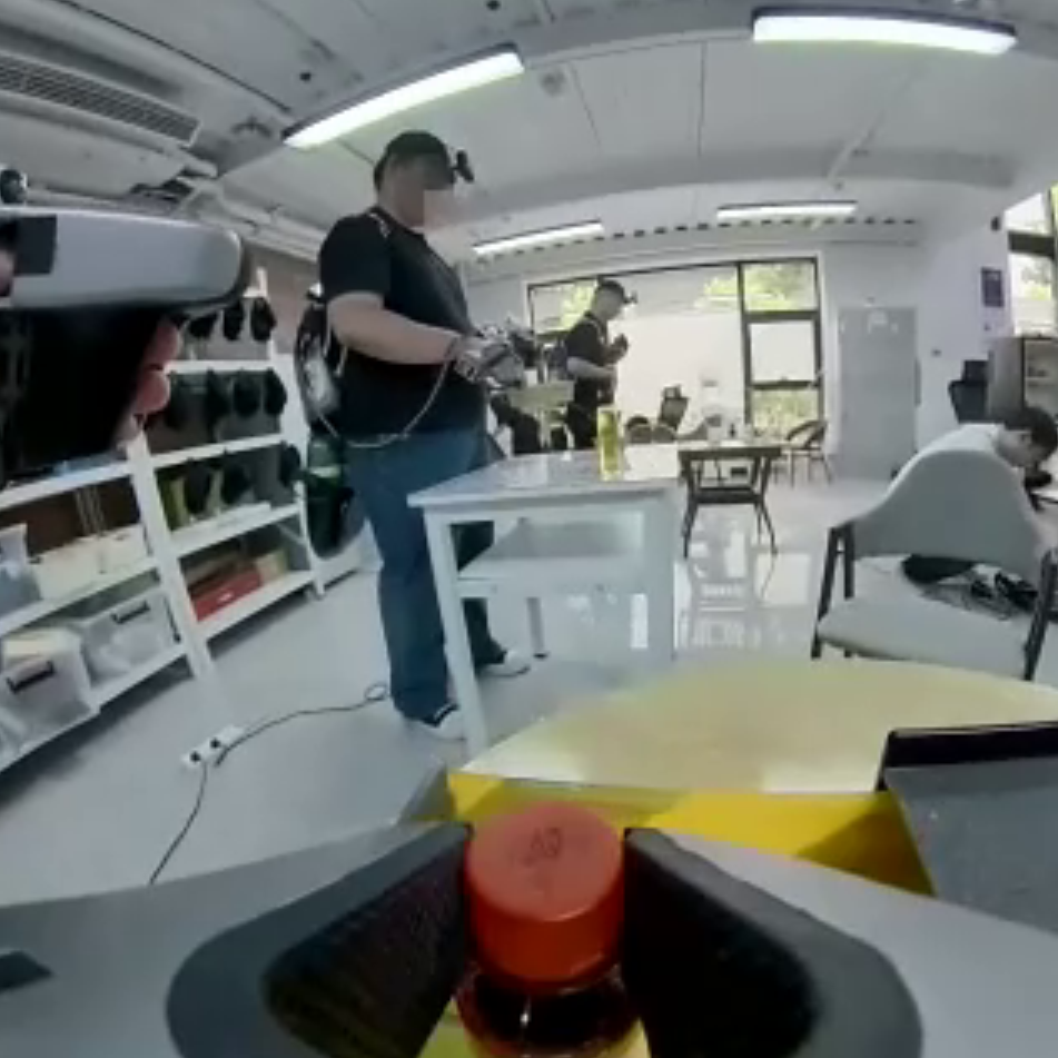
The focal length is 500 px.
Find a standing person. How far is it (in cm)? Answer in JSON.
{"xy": [395, 378], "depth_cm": 117.0}
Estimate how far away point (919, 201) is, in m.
3.46
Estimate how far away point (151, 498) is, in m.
1.95
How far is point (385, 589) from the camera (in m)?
1.46
